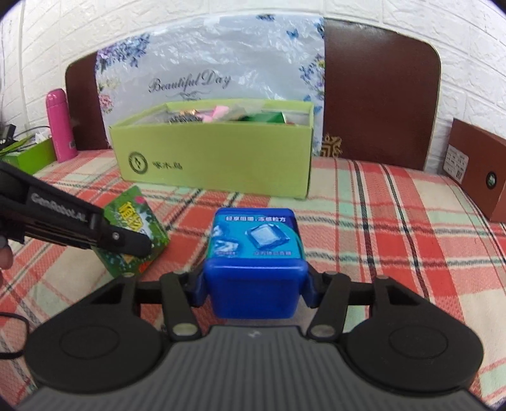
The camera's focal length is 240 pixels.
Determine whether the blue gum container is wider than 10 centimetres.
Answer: no
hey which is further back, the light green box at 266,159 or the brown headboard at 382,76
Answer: The brown headboard is the farther one.
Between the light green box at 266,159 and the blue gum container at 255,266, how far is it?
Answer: They're about 16.9 centimetres apart.
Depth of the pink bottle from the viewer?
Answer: 43.9 centimetres.
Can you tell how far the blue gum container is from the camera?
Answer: I'd say 10.1 centimetres.
